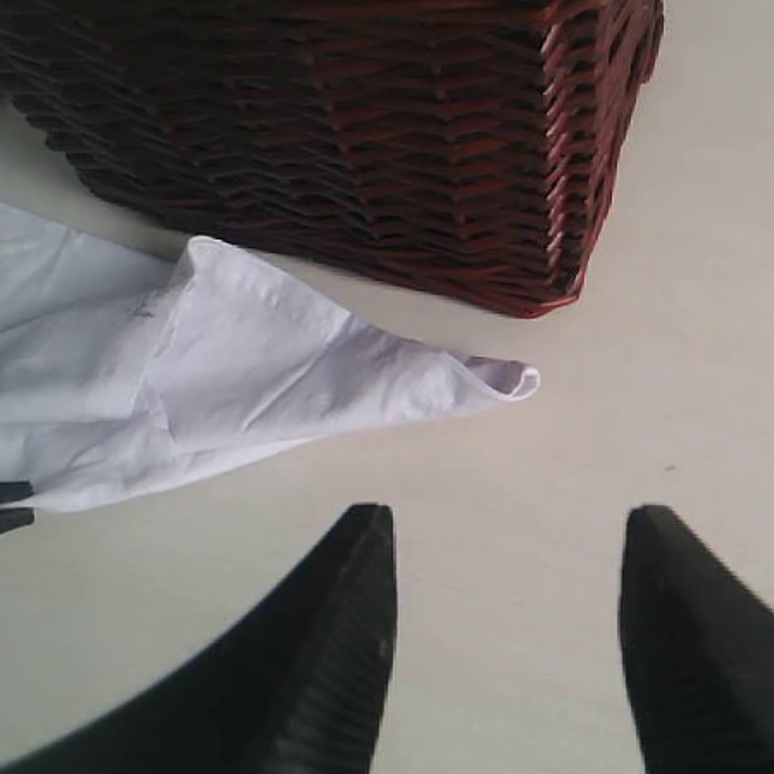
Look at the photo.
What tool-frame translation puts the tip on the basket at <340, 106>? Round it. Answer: 0.06m to the left, 0.04m up and 0.22m forward, relative to the hand.
